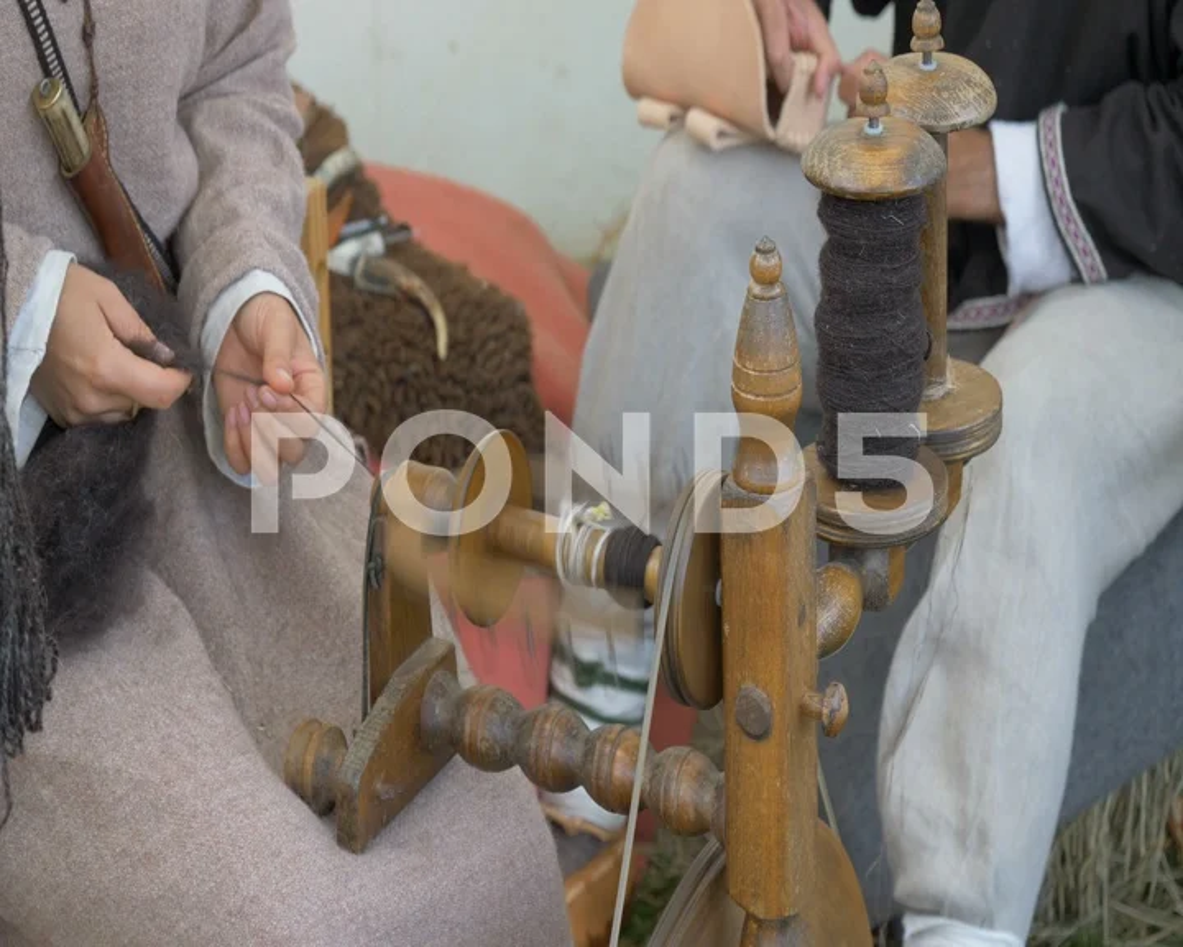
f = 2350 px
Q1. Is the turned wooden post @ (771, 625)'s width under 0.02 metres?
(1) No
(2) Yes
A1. 1

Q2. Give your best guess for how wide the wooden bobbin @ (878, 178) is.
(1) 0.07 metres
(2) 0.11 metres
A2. 1

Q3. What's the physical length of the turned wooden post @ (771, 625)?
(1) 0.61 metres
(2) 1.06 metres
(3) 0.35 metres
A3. 3

